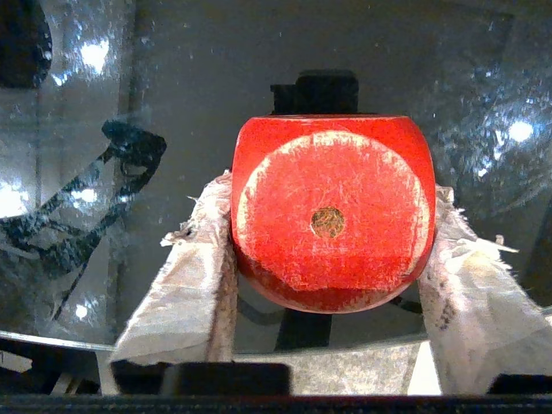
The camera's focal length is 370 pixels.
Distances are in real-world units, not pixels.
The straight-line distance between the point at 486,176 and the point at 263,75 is 89 mm.
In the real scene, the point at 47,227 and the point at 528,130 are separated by 188 mm, point to point.
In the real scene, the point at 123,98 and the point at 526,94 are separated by 144 mm, point to point.
